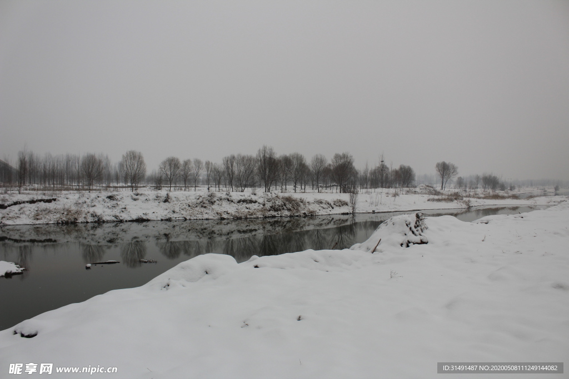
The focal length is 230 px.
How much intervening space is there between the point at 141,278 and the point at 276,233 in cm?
1148

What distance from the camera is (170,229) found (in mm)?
19953

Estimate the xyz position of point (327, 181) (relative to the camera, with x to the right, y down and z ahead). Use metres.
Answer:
(12.09, -2.34, 64.12)

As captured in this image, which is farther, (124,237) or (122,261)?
(124,237)

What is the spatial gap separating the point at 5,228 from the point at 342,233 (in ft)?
91.2

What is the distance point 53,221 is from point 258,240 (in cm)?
1976

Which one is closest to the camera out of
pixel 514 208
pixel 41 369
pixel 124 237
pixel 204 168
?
pixel 41 369

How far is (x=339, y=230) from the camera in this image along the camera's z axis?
21156 millimetres

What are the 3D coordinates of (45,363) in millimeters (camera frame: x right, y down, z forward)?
(-2885, 2103, 2762)

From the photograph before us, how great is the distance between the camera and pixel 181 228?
20656 mm

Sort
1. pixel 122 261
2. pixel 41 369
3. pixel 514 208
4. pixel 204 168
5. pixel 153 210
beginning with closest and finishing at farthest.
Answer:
1. pixel 41 369
2. pixel 122 261
3. pixel 153 210
4. pixel 514 208
5. pixel 204 168

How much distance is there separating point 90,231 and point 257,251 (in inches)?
587

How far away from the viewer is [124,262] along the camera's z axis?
1109cm

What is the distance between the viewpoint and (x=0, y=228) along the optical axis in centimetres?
1842

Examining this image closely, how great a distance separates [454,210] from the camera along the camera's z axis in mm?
36312

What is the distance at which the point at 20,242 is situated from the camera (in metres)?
14.6

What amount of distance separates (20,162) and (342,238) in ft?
138

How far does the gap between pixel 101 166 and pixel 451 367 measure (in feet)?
204

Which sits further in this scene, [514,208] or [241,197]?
[514,208]

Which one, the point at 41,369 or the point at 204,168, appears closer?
the point at 41,369

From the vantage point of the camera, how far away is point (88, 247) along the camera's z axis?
13.8 meters

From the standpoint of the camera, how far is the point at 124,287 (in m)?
8.03

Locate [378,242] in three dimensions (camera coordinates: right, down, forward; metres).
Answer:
(3.49, 1.98, 8.47)
